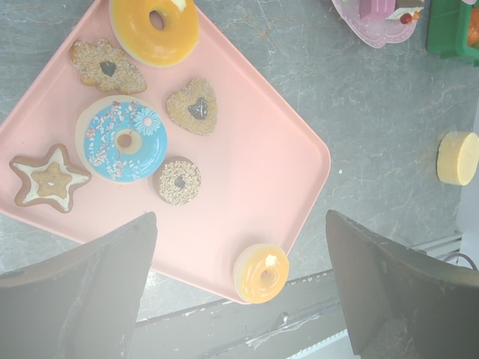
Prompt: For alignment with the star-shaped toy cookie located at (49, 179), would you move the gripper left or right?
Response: left

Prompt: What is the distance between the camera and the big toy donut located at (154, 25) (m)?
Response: 0.229 metres

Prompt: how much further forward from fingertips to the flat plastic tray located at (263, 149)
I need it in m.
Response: 0.161 metres

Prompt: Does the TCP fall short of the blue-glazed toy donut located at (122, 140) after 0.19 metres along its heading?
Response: no

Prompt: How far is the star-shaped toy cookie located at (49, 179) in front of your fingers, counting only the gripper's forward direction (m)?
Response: 0.055 metres

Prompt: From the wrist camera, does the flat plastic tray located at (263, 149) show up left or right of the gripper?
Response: right

